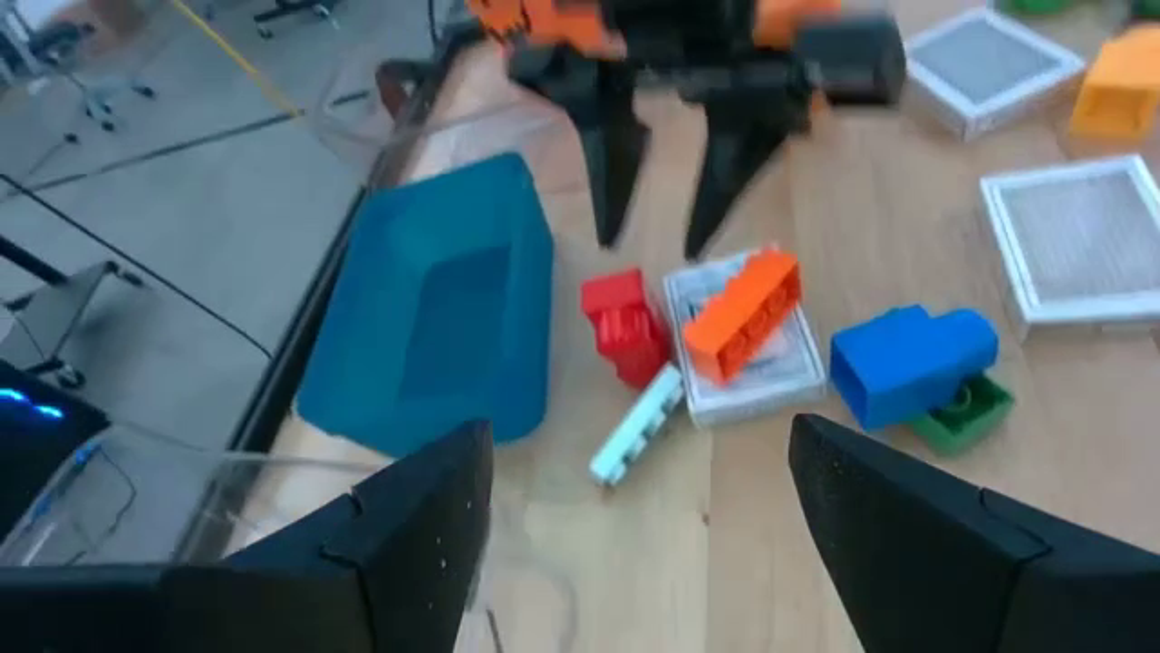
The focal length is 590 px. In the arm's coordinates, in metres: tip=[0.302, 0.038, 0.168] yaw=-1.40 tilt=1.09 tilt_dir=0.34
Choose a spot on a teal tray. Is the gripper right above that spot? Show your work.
Teal tray: pixel (444, 309)
Where the gripper would land: (752, 649)
Gap right in the image ~ -0.171 m
Gap up in the image ~ 0.229 m
Image right, in the arm's axes = (cos(yaw), sin(yaw)) = (cos(-1.40), sin(-1.40)) = (0.170, -0.985)
Image up, in the arm's axes = (-sin(yaw), cos(yaw)) = (0.985, 0.170)
Move = gap right * image right + gap up * image up = -0.171 * (0.170, -0.985) + 0.229 * (0.985, 0.170) = (0.196, 0.207) m
Goal = tip + move = (0.302, 0.038) + (0.196, 0.207) = (0.498, 0.245) m
Length of the move = sqrt(0.196**2 + 0.207**2) = 0.285 m
Lined up (within 0.02 m)? 0.285 >= 0.02, so no
